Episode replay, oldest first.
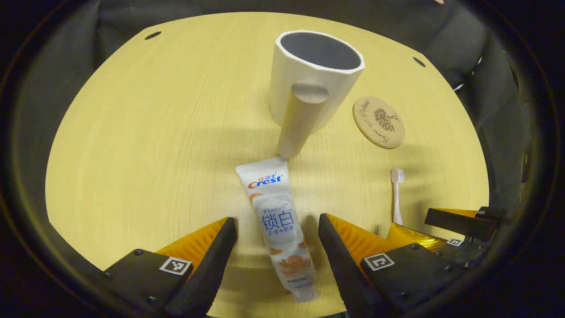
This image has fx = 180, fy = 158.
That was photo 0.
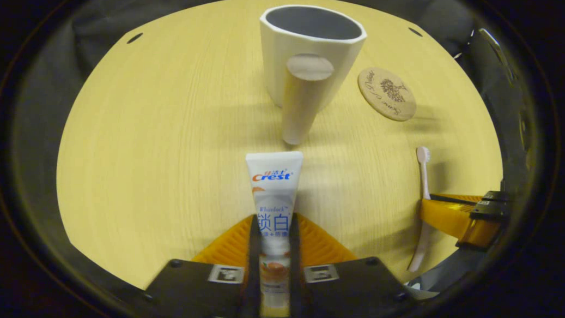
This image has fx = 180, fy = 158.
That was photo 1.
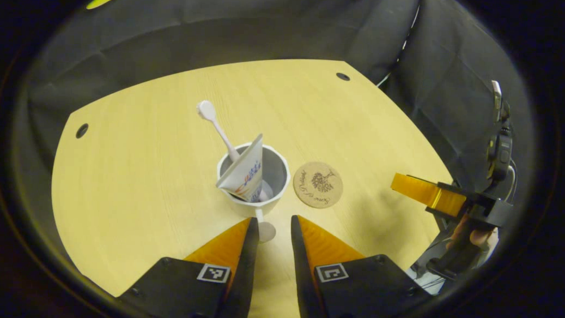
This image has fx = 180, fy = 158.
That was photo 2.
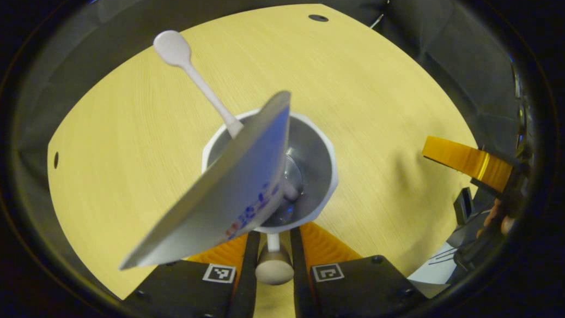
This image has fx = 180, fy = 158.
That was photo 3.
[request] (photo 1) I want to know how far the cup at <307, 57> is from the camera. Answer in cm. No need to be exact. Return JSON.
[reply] {"answer_cm": 7}
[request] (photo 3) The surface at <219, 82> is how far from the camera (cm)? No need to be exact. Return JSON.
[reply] {"answer_cm": 24}
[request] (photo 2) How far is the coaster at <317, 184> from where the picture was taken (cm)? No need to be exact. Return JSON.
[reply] {"answer_cm": 27}
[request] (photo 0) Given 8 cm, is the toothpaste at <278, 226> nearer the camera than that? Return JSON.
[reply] {"answer": false}
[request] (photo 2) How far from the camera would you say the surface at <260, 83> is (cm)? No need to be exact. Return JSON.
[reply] {"answer_cm": 41}
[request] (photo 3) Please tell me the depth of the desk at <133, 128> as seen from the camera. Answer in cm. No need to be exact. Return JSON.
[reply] {"answer_cm": 21}
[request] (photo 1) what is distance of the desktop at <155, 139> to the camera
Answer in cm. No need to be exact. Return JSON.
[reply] {"answer_cm": 16}
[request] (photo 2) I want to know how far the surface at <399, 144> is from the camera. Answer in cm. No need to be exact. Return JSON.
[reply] {"answer_cm": 37}
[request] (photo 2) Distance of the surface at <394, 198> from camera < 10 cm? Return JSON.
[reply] {"answer": false}
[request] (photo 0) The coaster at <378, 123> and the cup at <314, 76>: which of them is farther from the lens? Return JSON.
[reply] {"answer": "coaster"}
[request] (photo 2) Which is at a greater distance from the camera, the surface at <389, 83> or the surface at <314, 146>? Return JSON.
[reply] {"answer": "surface at <389, 83>"}
